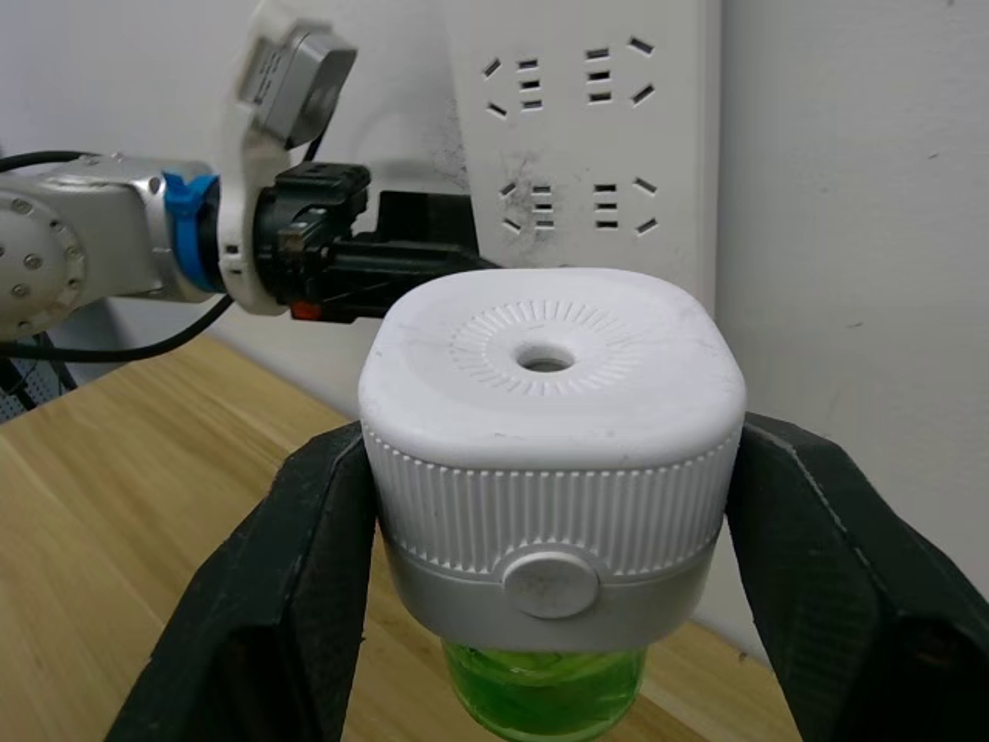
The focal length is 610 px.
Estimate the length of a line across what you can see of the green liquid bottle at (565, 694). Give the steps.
Physical span ≈ 3.3 cm
Edges: (456, 691), (634, 697)
Apparent span = √((634 − 456)² + (697 − 691)²) = 178 px
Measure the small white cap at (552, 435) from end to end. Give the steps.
Physical span ≈ 6.6 cm
Edges: (552, 271), (552, 650)
Apparent span = 650 − 271 = 379 px
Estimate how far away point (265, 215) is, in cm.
21.9
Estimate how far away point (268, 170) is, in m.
0.219
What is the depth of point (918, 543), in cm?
6.3
